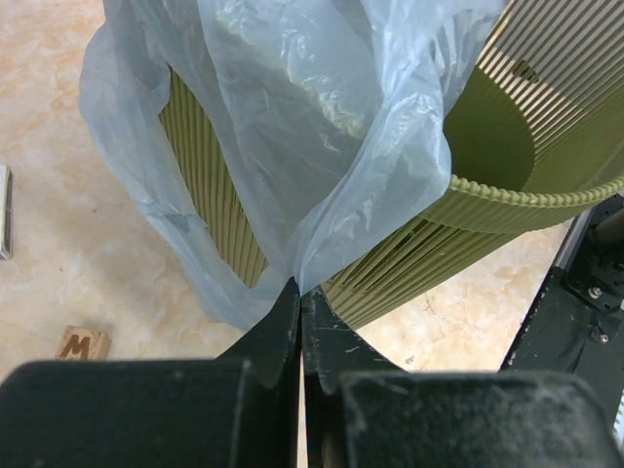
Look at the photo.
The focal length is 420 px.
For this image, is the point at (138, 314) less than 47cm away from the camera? Yes.
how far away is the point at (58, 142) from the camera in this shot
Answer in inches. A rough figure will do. Approx. 17in.
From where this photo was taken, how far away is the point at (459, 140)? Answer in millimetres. Approx. 340mm.
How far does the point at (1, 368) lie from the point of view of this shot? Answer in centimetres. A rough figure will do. Approx. 32cm.
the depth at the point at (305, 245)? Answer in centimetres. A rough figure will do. Approx. 12cm.
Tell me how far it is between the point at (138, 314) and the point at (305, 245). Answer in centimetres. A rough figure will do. Approx. 29cm.
